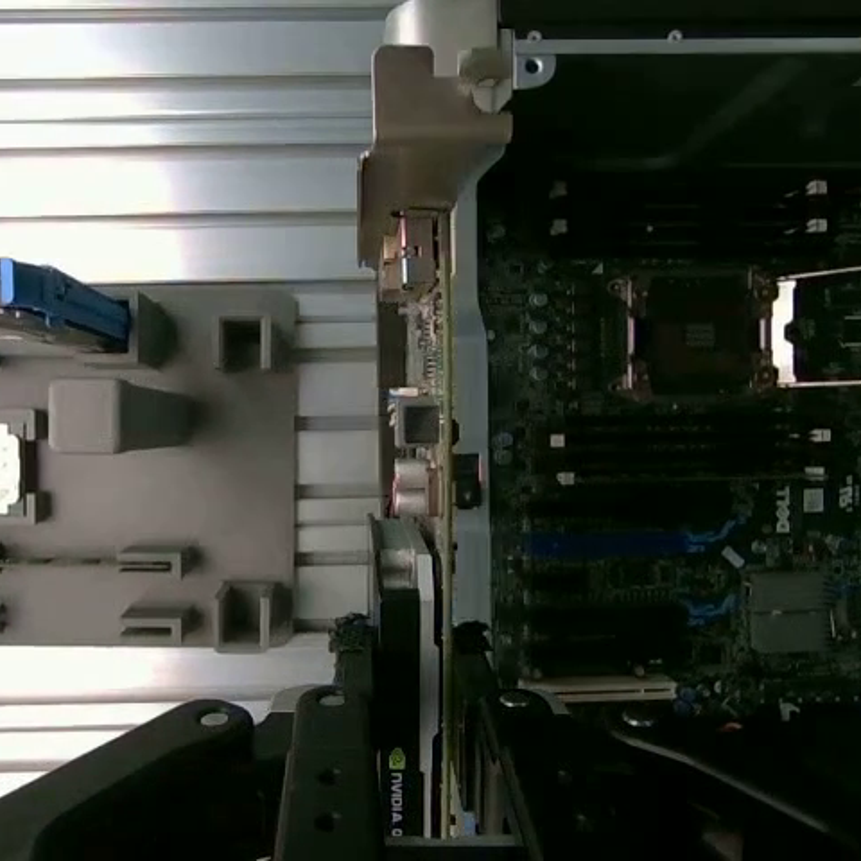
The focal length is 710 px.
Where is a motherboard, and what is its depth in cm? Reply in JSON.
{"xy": [720, 492], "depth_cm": 39.9}
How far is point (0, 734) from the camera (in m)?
0.415
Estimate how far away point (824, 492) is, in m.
0.401
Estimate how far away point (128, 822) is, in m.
0.083
